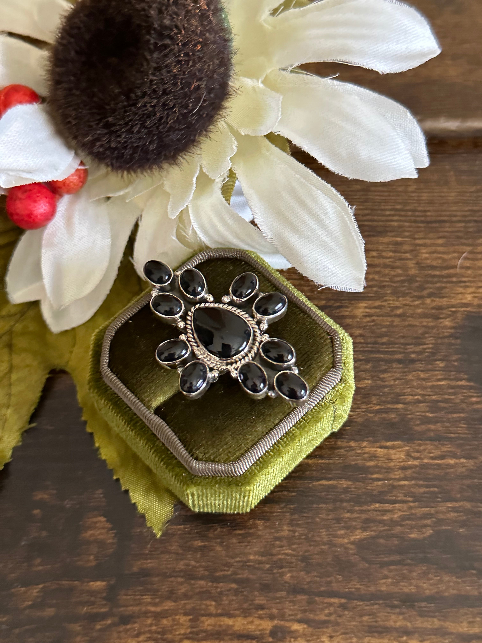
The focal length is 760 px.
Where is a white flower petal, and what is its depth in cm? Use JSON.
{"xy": [349, 128], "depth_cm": 15.4}
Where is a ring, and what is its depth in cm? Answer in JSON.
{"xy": [224, 334], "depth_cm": 16.4}
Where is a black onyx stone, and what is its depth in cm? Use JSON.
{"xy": [221, 331], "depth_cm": 16.4}
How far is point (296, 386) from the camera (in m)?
0.158
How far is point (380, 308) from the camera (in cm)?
18.9
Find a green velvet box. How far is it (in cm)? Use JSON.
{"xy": [224, 418], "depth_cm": 16.1}
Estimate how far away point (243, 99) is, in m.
0.156
